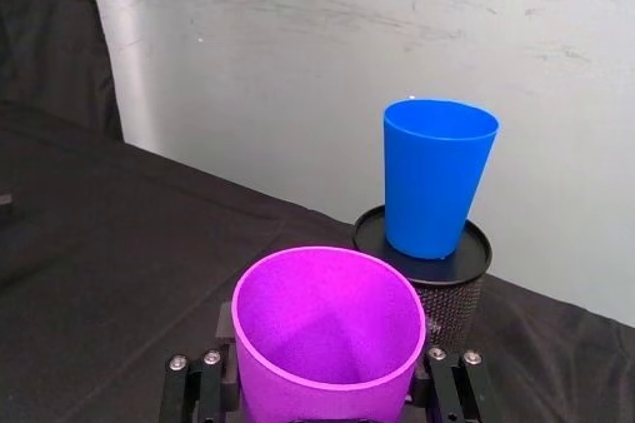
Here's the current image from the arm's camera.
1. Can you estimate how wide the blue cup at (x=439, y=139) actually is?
5.1 centimetres
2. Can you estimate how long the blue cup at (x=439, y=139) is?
9.4 centimetres
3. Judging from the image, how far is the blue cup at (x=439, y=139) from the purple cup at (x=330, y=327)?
12.4 centimetres
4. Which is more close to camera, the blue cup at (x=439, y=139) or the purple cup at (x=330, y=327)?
the purple cup
